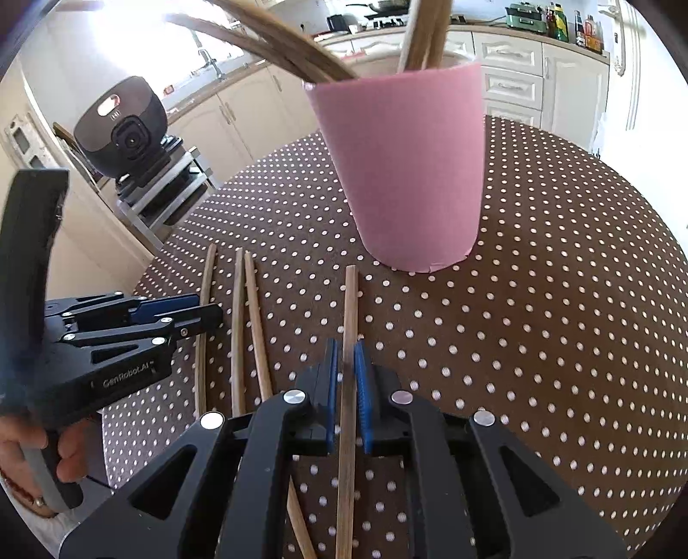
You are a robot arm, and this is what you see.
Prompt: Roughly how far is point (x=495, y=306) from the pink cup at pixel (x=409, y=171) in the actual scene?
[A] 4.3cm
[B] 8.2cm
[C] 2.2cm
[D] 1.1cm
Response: [B] 8.2cm

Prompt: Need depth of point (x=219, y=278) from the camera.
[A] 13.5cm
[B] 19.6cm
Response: [B] 19.6cm

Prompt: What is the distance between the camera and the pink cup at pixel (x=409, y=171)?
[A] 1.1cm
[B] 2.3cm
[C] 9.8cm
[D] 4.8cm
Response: [C] 9.8cm

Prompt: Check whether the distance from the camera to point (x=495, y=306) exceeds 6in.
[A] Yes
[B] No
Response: [B] No

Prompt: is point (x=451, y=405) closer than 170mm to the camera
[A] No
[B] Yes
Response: [B] Yes

